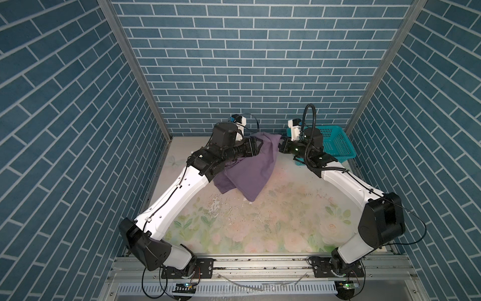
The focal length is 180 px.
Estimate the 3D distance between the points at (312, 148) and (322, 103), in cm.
55.2
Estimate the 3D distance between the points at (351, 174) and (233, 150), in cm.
36.2
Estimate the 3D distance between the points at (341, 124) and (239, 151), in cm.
89.6
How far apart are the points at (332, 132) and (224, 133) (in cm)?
90.7
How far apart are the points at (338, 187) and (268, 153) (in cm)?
32.4
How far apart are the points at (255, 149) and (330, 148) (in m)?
0.753
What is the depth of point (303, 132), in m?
0.658
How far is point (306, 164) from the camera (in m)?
0.658
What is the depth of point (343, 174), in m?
0.560
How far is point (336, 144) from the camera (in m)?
1.163
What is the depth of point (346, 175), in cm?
55.3
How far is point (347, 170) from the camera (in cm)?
56.1
